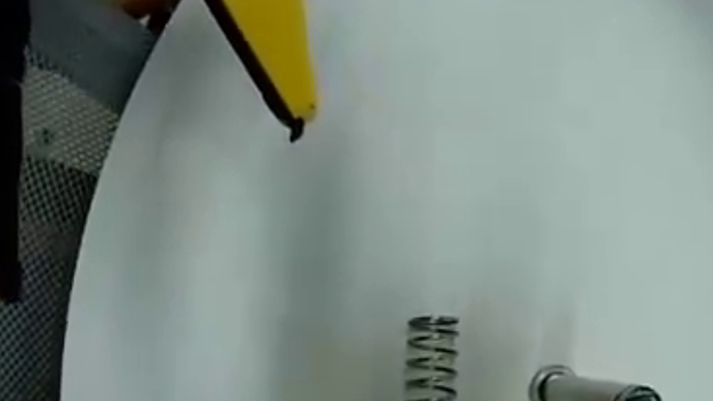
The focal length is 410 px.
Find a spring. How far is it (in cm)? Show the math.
Position in the image: (433, 386)
Edge pixels: (404, 399), (455, 400)
Span in the image = sqrt((455 - 404)^2 + (400 - 399)^2) = 51 px
Physical span: about 1.5 cm
Depth = focal length * physical span / span in the image = 410 * 1.5 / 51 = 12.1 cm
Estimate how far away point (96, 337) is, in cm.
12.4
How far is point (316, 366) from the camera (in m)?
0.12
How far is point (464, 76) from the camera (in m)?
0.15
